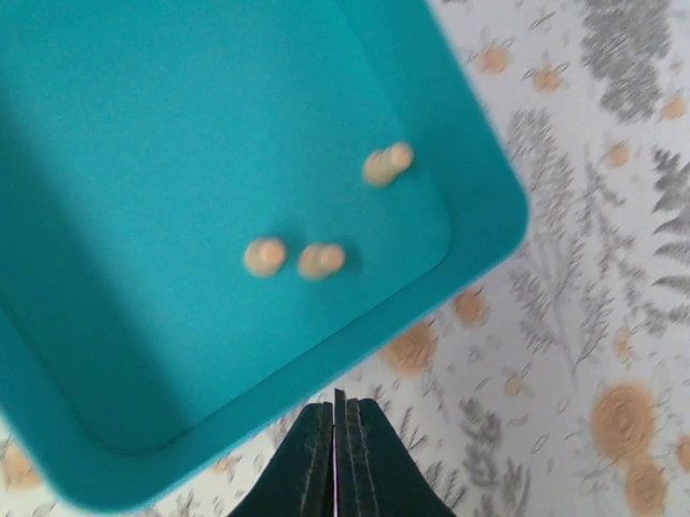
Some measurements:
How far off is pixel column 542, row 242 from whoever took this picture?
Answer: The distance from the camera to pixel column 542, row 242 comes out to 9.8 inches.
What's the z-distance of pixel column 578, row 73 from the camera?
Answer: The depth at pixel column 578, row 73 is 10.4 inches.
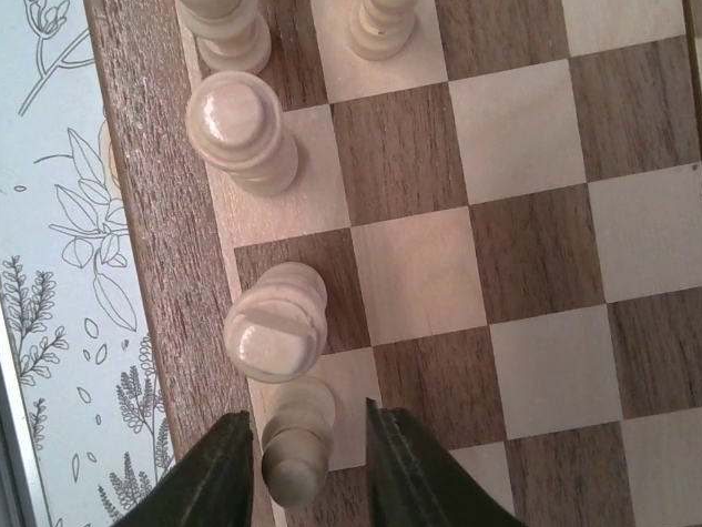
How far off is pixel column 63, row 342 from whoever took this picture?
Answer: The distance from the camera to pixel column 63, row 342 comes out to 5.5 inches.
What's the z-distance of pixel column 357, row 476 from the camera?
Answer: The depth at pixel column 357, row 476 is 4.9 inches.
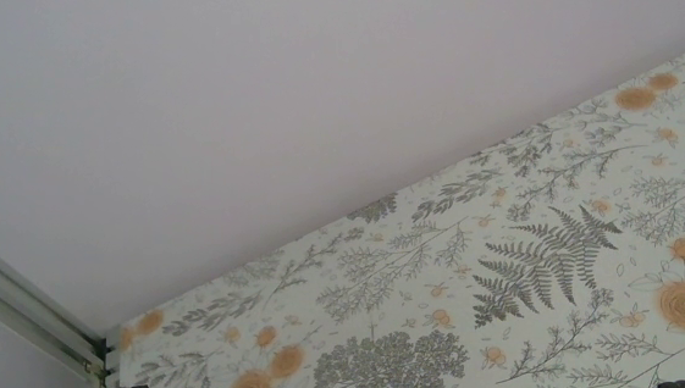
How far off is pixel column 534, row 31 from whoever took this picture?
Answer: The distance from the camera to pixel column 534, row 31 comes out to 20.8 inches.
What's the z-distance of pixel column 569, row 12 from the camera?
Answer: The depth at pixel column 569, row 12 is 20.7 inches.
